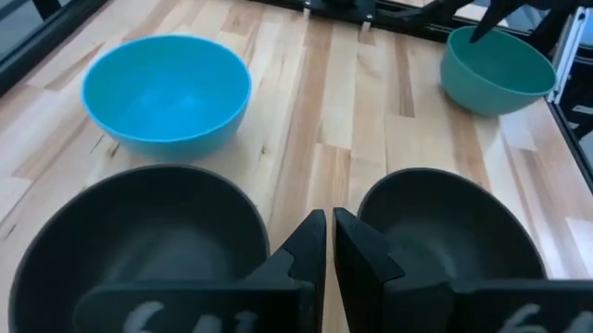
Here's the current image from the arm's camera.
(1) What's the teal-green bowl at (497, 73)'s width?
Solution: Approximately 14.1 cm.
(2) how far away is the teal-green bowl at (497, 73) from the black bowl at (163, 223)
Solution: Approximately 51.5 cm.
